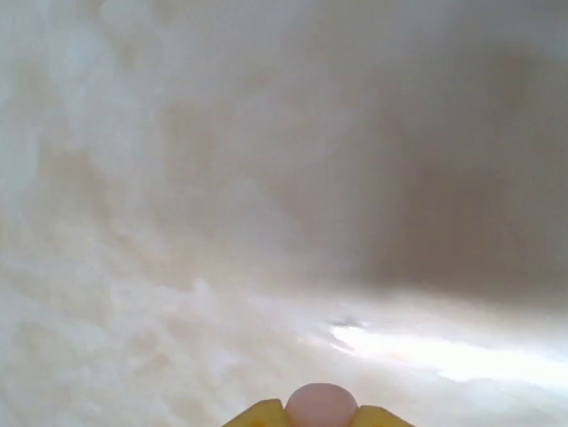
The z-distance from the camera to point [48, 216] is 16.6 cm.
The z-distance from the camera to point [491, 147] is 10.8 cm.
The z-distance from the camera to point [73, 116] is 15.3 cm.
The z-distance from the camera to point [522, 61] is 10.2 cm.
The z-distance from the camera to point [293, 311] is 13.7 cm.
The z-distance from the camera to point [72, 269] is 16.7 cm.
